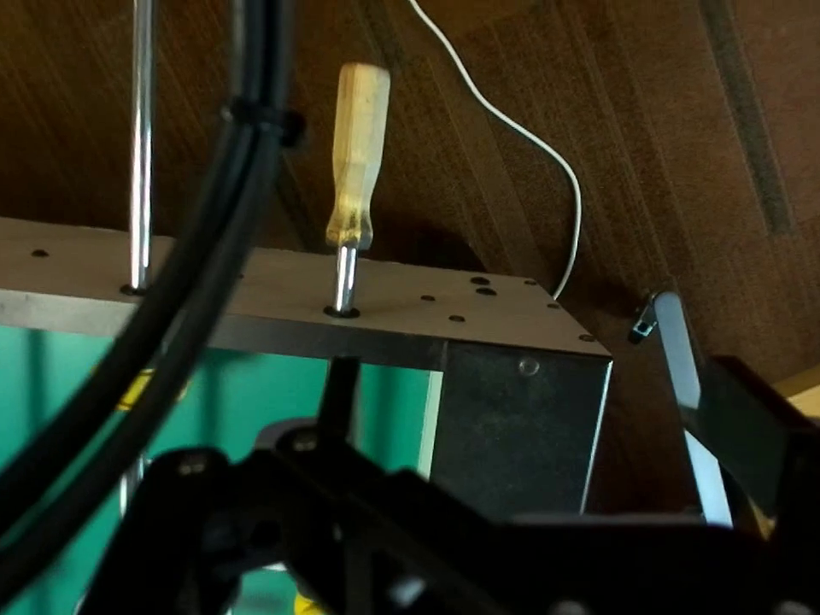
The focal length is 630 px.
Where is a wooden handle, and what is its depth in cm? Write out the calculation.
Position in the image: (366, 79)
Edge pixels: (348, 246), (366, 65)
Size in the image = sqrt((366 - 348)^2 + (246 - 65)^2) = 182 px
True size ≈ 12.2 cm
Depth = focal length * true size / size in the image = 630 * 12.2 / 182 = 42.2 cm
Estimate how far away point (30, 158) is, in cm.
124.8
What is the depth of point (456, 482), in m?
0.461
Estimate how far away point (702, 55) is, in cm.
124.8
